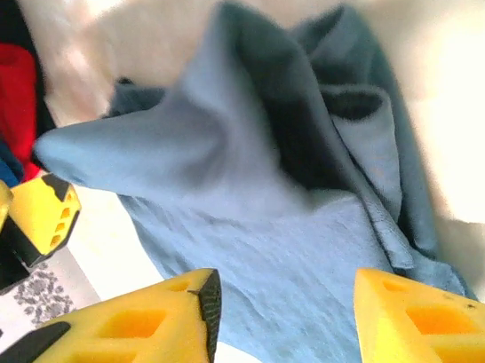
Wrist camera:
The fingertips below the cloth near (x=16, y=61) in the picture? Yes.
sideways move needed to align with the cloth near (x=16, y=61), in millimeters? It's 250 millimetres to the left.
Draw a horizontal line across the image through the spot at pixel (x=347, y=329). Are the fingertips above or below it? In the image, the fingertips are above the spot at pixel (x=347, y=329).
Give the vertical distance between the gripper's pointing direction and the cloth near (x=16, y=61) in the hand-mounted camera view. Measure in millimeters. 10 millimetres up.
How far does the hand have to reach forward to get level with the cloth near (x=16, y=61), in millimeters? Roughly 261 millimetres ahead of the tips.
